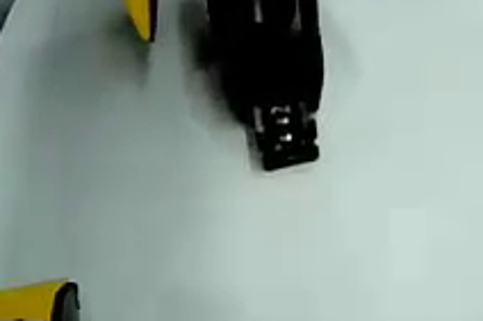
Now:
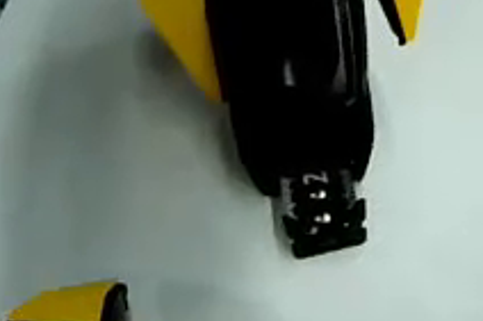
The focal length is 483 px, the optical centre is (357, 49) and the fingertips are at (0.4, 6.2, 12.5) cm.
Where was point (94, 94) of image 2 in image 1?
[99, 69]
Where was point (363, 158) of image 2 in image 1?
[318, 99]
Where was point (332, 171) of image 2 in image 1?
[293, 104]
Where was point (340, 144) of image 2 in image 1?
[297, 77]
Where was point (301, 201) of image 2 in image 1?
[269, 124]
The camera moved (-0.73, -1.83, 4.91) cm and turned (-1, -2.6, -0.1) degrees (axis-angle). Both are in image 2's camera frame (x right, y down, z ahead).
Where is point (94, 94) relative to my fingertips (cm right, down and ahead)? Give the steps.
Same point in image 1: (99, 69)
Lens distortion: too large to triangulate
Depth by eye ≈ 18.3 cm
Right of the camera ≈ -11.1 cm
Down from the camera ≈ 1.9 cm
From the fingertips = (right, down, depth) − fingertips = (-11.1, 1.9, 18.3) − (0.4, 6.2, 12.5) = (-11.5, -4.3, 5.8) cm
Between the fingers? no
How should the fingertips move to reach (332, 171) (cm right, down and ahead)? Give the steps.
Same point in image 1: (293, 104)
Lens distortion: small
With the camera's turn undone = (293, 104) rotated by (1, 2.6, 0.1) degrees = (315, 95)
Parallax in y = 95 − 171 = -76 px
Pixels from centre = 95 − 49 = 46 px
Depth = (focal length × move down − pixels from centre × move ahead) / parallax = (483 × (-1.83) − 46 × 4.91) / (-76) = (-883.89 − 225.86) / (-76) = -1109.75 / (-76) = 14.6 cm
Right of the camera = (x − centre x) × depth / focal length = (332 − 357) × 14.6 / 483 = -0.8 cm
Down from the camera = (y − centre y) × depth / focal length = (171 − 49) × 14.6 / 483 = 3.7 cm
From the fingertips = (right, down, depth) − fingertips = (-0.8, 3.7, 14.6) − (0.4, 6.2, 12.5) = (-1.2, -2.5, 2.1) cm
Between the fingers? no
